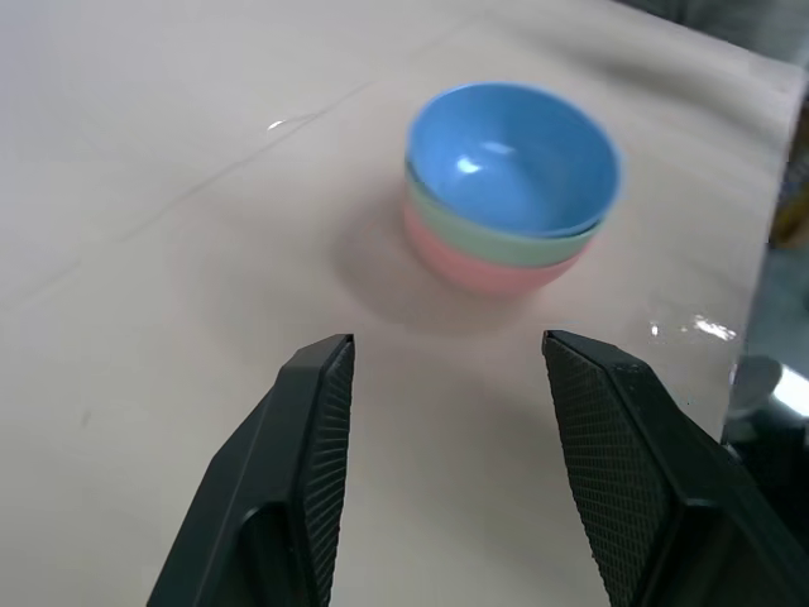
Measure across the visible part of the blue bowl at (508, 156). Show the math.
True size ≈ 13.2 cm
Opposite edges: (414, 125), (618, 193)
Apparent size = √((618 - 414)² + (193 - 125)²) = 215 px
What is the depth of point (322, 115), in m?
0.447
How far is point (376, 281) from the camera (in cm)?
33.0
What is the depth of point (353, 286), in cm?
32.5
